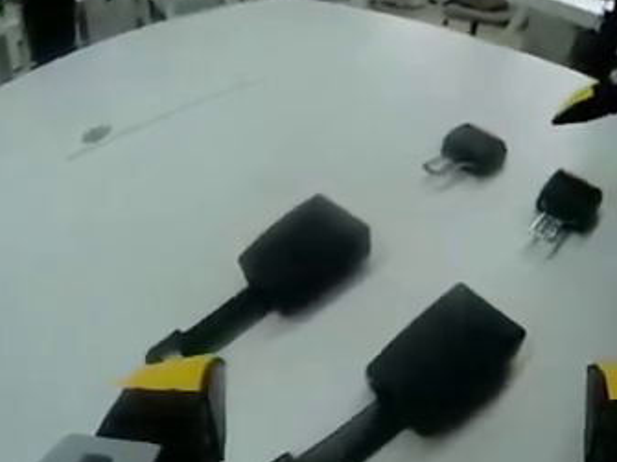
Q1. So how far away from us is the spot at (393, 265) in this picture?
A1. 0.257 m

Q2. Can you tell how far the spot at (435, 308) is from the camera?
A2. 0.194 m

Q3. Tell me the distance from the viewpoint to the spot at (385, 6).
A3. 4.099 m

